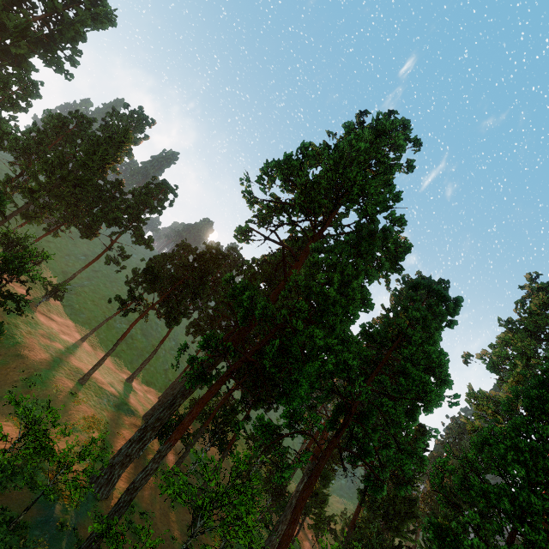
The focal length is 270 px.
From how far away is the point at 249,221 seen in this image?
33562 mm

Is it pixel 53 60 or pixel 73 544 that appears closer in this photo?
pixel 73 544

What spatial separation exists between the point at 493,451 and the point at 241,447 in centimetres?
5690

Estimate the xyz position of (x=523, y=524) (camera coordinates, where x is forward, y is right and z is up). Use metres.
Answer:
(11.08, 10.06, -10.09)

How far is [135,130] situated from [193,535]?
255ft

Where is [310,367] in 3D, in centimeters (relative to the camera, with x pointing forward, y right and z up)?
(1727, 229, -585)

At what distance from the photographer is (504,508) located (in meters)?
11.6

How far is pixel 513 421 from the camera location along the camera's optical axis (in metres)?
15.1

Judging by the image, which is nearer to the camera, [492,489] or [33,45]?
[492,489]

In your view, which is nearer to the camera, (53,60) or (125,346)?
(125,346)

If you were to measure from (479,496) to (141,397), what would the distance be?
4532 centimetres

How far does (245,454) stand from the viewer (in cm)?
2056

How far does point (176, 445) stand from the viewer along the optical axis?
37719 mm

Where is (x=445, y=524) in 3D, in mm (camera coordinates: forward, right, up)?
(15781, 9839, -14376)

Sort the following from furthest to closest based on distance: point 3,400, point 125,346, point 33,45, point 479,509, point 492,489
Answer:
point 33,45
point 125,346
point 479,509
point 3,400
point 492,489

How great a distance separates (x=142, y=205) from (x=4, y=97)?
96.3 ft

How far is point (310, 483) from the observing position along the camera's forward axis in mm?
16797

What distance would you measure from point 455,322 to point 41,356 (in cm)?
4271

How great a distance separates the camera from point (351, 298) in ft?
63.5

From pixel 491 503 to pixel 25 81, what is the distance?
272ft

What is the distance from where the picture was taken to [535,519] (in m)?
11.0

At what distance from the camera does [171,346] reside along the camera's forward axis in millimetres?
71000

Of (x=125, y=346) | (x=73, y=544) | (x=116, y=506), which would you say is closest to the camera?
(x=116, y=506)
